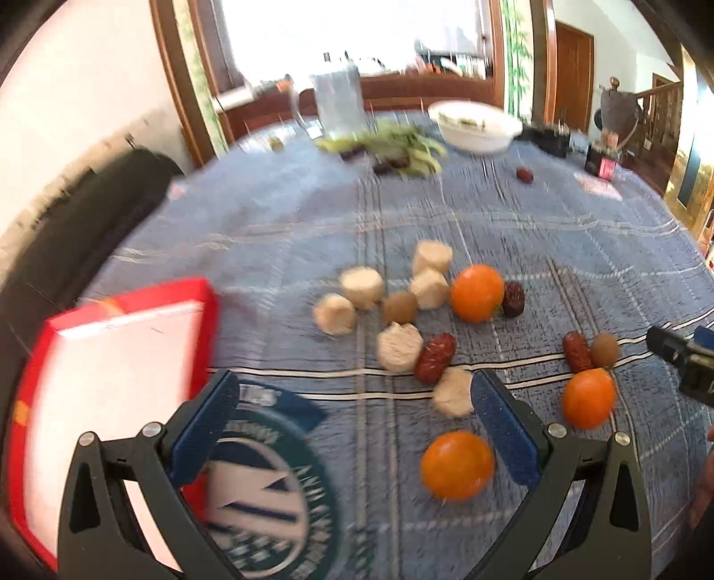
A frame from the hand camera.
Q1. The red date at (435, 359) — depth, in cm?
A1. Estimated at 13.5 centimeters.

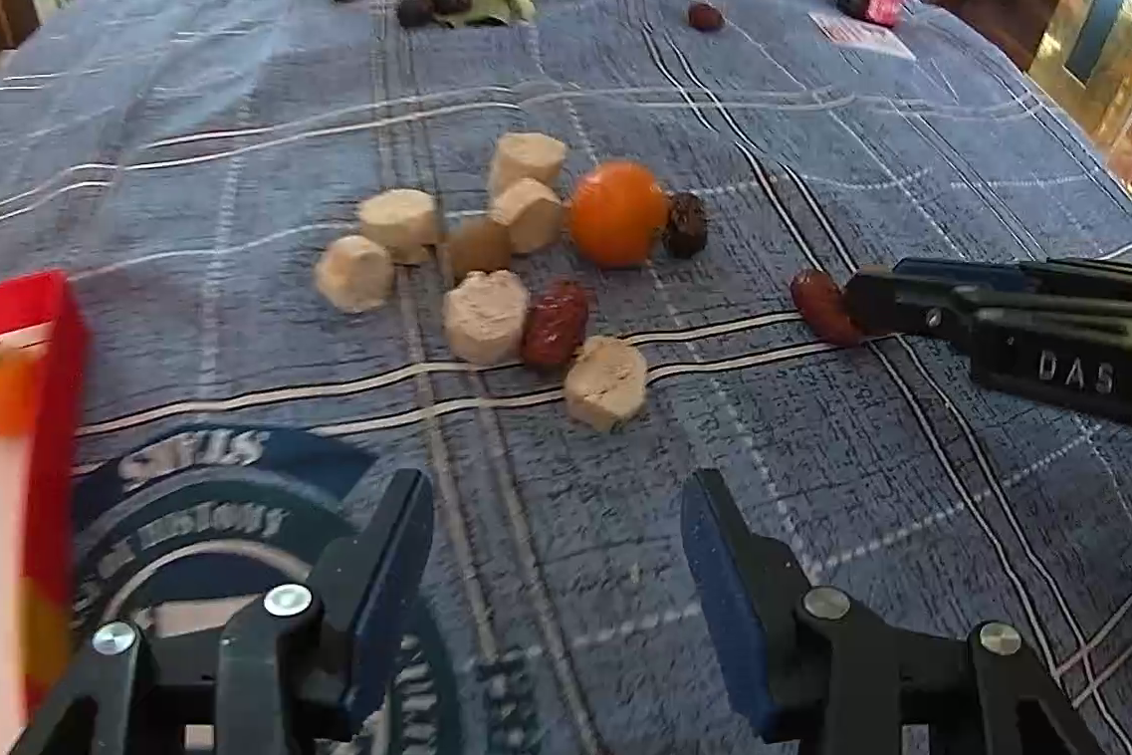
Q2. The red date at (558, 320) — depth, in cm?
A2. Estimated at 17.6 centimeters.

